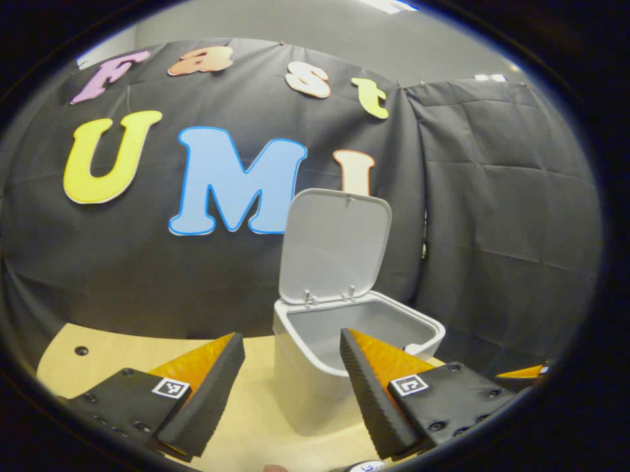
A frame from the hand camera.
Out of the point at [459, 315] and the point at [348, 363], which one is the farther away? Reply in plain English.
Answer:
Seen from the camera, of the point at [459, 315] and the point at [348, 363] the further one is the point at [459, 315].
Roughly how far is the point at [459, 315] from the point at [159, 105] in the actual scene? No need to be exact. Reply in plain English.
Answer:
The straight-line distance between the point at [459, 315] and the point at [159, 105] is 55 inches.
Which is the far one, the point at [289, 116] or the point at [244, 111]? Reply in plain English.
Answer:
For the point at [289, 116] versus the point at [244, 111], the deeper object is the point at [289, 116].
Depth of the point at [159, 105] from the viewer? No need to be exact. Reply in plain English.
Answer:
Along the camera's viewing axis, the point at [159, 105] is 14 inches out.
